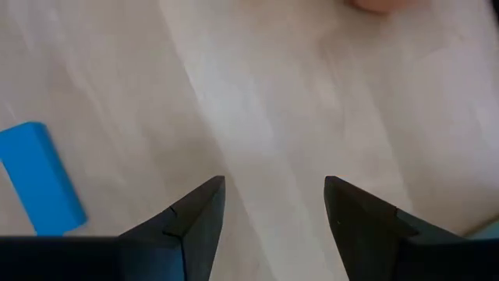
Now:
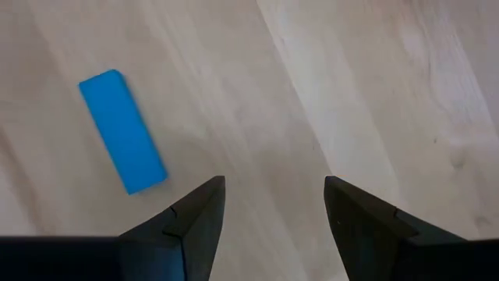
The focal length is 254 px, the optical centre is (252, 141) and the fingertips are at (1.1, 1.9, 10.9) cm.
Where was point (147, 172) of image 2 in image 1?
[62, 216]
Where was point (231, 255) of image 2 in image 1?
out of view
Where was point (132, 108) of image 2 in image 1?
[50, 159]
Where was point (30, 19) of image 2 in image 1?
out of view
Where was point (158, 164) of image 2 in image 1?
[76, 211]
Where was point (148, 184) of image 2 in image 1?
[64, 229]
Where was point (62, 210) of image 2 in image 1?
out of view
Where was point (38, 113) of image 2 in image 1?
out of view
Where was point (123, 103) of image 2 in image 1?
[40, 154]
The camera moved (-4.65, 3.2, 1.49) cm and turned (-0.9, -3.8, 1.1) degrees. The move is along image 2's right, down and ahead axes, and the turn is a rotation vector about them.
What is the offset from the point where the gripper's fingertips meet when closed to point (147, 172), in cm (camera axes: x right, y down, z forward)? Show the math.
Same point in image 1: (62, 216)
Lens distortion: small
Corrected for the turn = (62, 216) rotated by (0.9, 3.8, -1.1) degrees = (89, 212)
Shift in x = 89 − 147 = -58 px
Pixels from centre = 89 − 252 = -163 px
Depth = (focal length × move right − pixels from centre × move ahead) / shift = (254 × (-4.65) − (-163) × 1.49) / (-58) = (-1181.1 − (-242.87)) / (-58) = -938.23 / (-58) = 16.2 cm
Right of the camera = (x − centre x) × depth / focal length = (147 − 252) × 16.2 / 254 = -6.7 cm
Down from the camera = (y − centre y) × depth / focal length = (172 − 141) × 16.2 / 254 = 2.0 cm
From the fingertips = (right, down, depth) − fingertips = (-6.7, 2.0, 16.2) − (1.1, 1.9, 10.9) = (-7.8, 0.1, 5.3) cm
If I closed now, would that point be between the fingertips? no
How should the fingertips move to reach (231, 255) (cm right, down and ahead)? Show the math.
Same point in image 1: out of view, so can't triangulate
Estimated depth ≈ 17.6 cm
Right of the camera = (x − centre x) × depth / focal length = (231 − 252) × 17.6 / 254 = -1.5 cm
Down from the camera = (y − centre y) × depth / focal length = (255 − 141) × 17.6 / 254 = 7.9 cm
From the fingertips = (right, down, depth) − fingertips = (-1.5, 7.9, 17.6) − (1.1, 1.9, 10.9) = (-2.6, 6.0, 6.7) cm
If I closed now, would that point be between the fingertips? no
